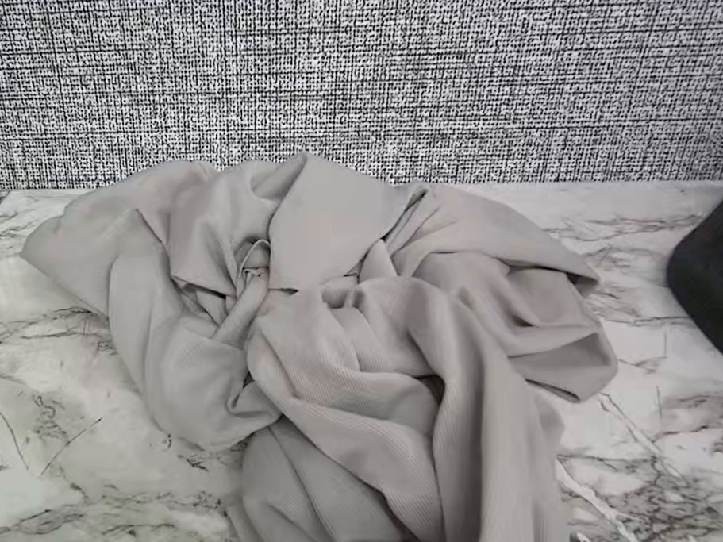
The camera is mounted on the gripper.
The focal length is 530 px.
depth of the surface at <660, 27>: 516 mm
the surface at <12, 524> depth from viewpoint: 191 mm
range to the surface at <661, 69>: 531 mm
